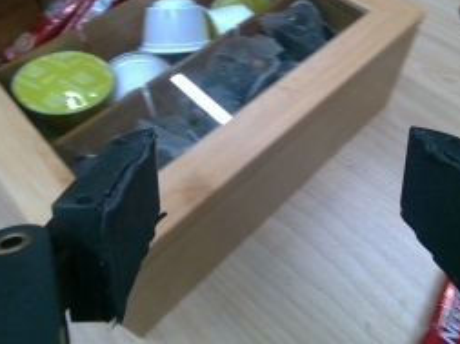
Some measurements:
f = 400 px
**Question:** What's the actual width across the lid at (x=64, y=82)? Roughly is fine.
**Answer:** approx. 54 mm

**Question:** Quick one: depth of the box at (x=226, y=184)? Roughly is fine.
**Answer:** approx. 170 mm

